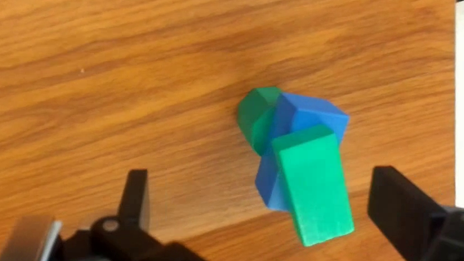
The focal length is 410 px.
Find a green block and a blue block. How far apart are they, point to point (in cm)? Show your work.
Green block: pixel (306, 151), depth ~ 19.9 cm
Blue block: pixel (304, 112), depth ~ 20.7 cm
Difference in the image plane ~ 2.0 cm
Depth difference = 20.7 - 19.9 = 0.8 cm
Distance = sqrt(difference in the image plane**2 + depth difference**2) = sqrt(2.0**2 + 0.8**2) = 2.2 cm
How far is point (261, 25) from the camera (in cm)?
25.2
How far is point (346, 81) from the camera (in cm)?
27.2
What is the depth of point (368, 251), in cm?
33.1
